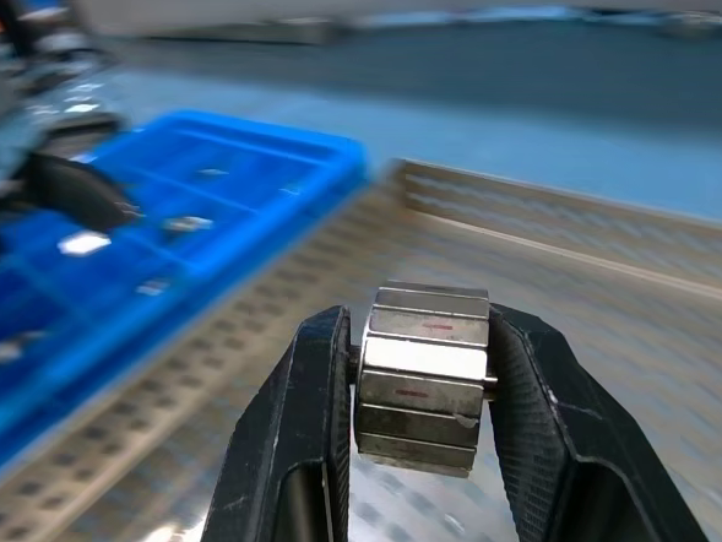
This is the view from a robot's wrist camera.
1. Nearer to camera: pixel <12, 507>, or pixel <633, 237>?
pixel <12, 507>
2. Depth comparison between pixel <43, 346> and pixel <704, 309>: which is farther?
pixel <43, 346>
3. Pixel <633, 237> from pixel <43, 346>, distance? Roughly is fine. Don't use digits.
thirty-two centimetres
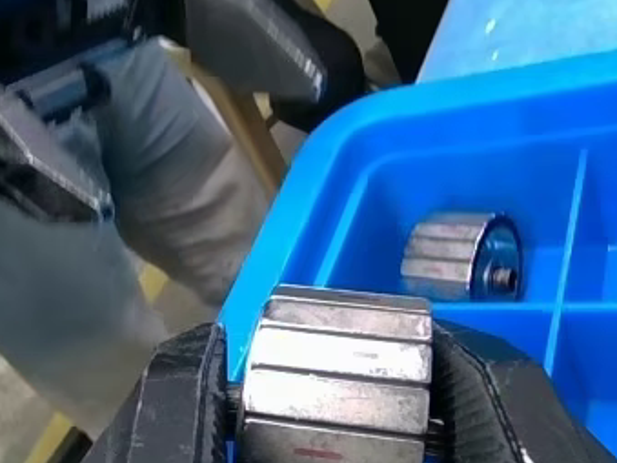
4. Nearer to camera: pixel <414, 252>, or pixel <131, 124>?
pixel <414, 252>
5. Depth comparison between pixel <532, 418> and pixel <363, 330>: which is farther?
pixel <363, 330>
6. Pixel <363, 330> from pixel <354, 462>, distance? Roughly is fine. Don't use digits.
two centimetres
